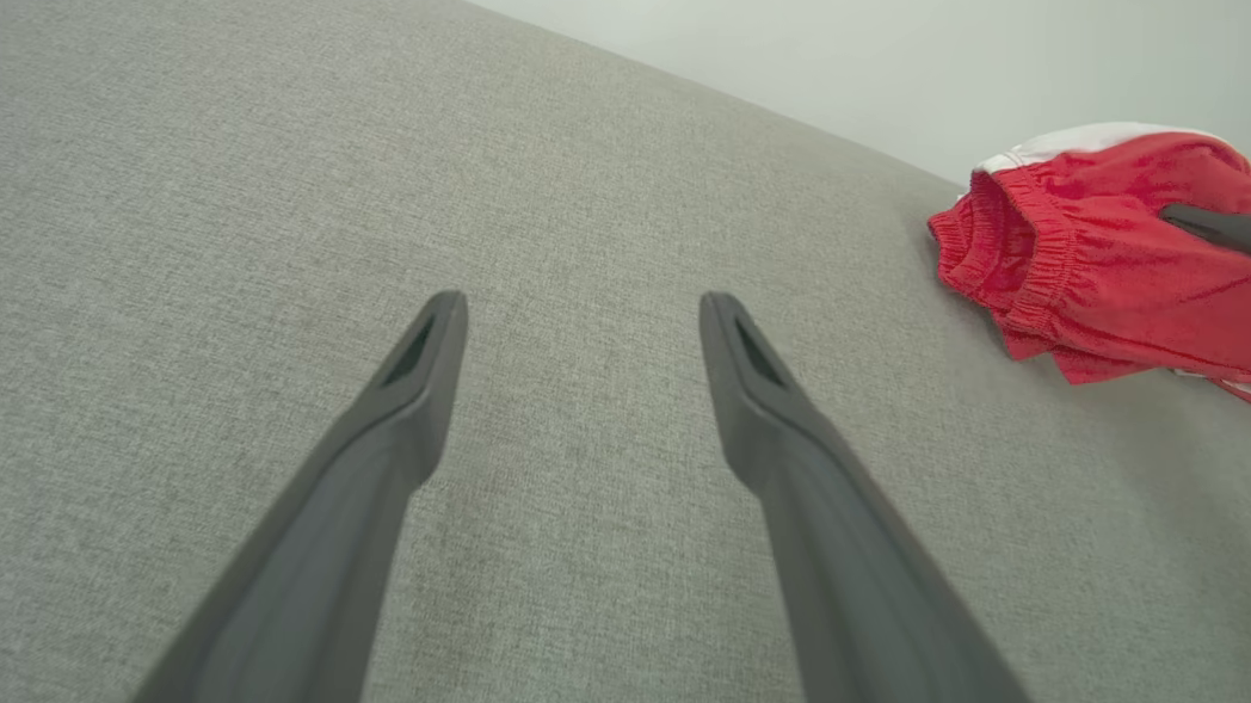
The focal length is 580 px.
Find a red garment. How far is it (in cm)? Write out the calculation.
Position in the image: (1107, 289)
Edge pixels: (1118, 376), (1166, 131)
Size in the image = √((1166 - 1118)² + (376 - 131)²) = 250 px
True size ≈ 12.7 cm
Distance = focal length · true size / size in the image = 580 · 12.7 / 250 = 29.5 cm
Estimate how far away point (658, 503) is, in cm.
20.8
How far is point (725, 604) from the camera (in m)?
0.194
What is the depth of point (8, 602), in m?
0.144
